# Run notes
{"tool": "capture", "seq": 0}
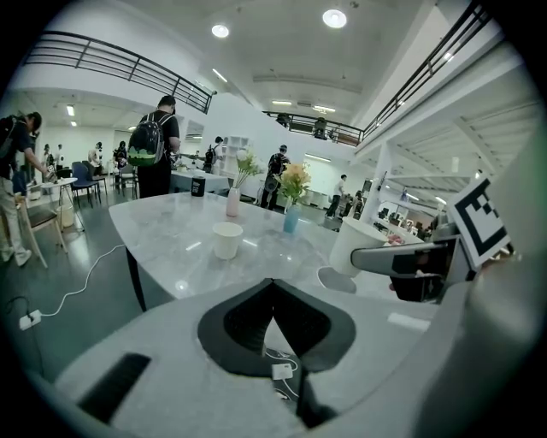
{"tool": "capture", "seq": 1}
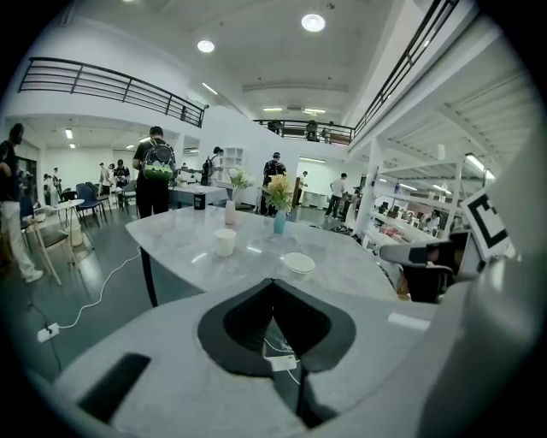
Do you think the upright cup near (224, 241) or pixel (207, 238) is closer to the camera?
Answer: The upright cup near (224, 241), by the look of it.
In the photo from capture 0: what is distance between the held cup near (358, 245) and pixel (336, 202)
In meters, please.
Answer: Looks like 4.60m.
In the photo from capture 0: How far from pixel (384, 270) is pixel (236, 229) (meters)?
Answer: Just about 0.30m.
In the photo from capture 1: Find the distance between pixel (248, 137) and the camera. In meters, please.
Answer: I'd say 3.73m.
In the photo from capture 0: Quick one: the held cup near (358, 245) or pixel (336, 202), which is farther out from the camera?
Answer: Farther: pixel (336, 202)
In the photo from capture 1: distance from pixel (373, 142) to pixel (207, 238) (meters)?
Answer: I'd say 3.57m.
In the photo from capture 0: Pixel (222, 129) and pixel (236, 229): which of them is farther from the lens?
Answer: pixel (222, 129)
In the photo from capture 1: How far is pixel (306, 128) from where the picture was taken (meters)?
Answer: Pixel (306, 128) sits about 4.75m away.
